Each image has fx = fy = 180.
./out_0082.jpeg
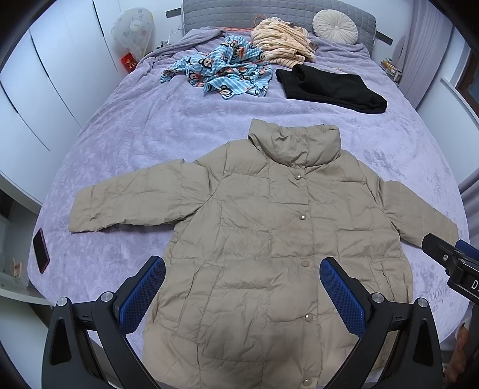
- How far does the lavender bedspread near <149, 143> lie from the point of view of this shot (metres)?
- 0.491 meters.
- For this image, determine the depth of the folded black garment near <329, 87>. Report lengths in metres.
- 0.568 meters.
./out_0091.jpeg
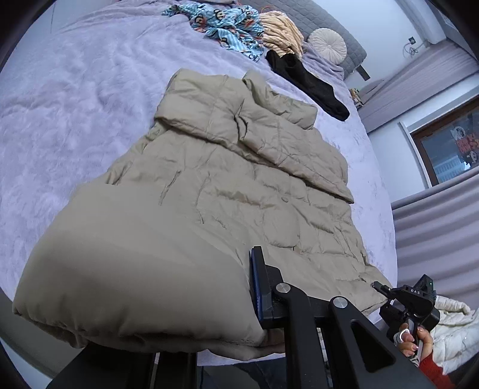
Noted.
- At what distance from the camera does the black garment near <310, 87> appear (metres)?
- 0.680 meters.
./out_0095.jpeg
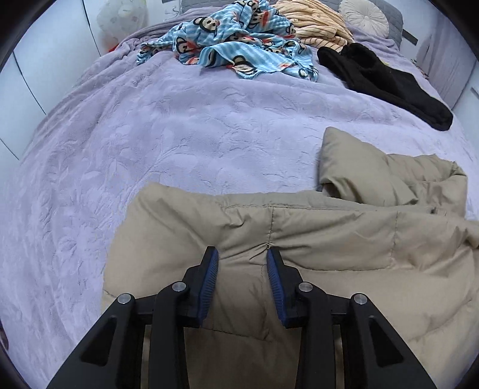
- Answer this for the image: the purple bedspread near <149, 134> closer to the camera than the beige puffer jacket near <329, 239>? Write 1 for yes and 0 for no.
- 0
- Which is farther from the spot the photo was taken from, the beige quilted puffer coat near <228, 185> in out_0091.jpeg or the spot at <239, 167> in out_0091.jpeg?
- The spot at <239, 167> in out_0091.jpeg.
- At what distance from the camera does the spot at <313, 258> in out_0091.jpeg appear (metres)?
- 0.293 meters.
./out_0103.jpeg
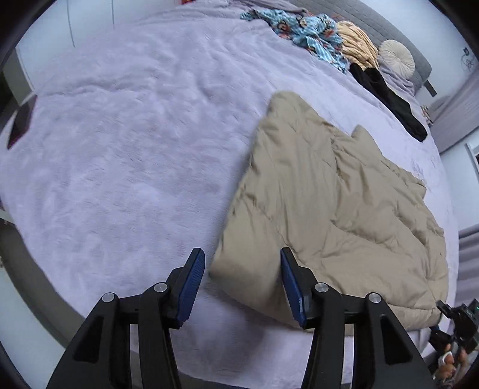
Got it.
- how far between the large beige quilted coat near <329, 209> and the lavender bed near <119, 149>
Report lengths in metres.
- 0.262 meters.
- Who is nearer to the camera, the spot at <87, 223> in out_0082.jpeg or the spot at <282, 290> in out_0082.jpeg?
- The spot at <282, 290> in out_0082.jpeg.
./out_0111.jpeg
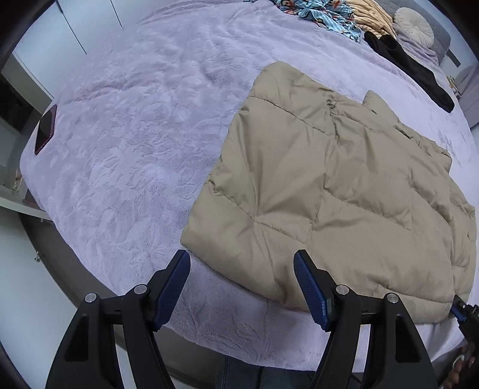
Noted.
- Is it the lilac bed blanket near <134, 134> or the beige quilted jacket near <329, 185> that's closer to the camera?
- The beige quilted jacket.
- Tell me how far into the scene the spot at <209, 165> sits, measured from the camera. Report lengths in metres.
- 0.235 meters.
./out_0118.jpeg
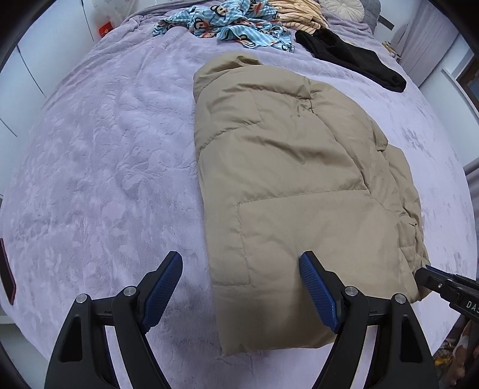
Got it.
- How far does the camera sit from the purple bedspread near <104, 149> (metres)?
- 0.238 meters.
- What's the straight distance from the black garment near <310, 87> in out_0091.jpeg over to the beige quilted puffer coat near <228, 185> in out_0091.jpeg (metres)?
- 0.740 meters.
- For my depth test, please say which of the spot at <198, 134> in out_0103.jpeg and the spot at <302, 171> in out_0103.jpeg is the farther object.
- The spot at <198, 134> in out_0103.jpeg.
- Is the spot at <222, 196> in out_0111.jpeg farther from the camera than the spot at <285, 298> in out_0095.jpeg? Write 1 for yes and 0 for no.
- 1
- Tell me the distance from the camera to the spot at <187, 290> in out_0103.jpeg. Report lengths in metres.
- 0.081 meters.
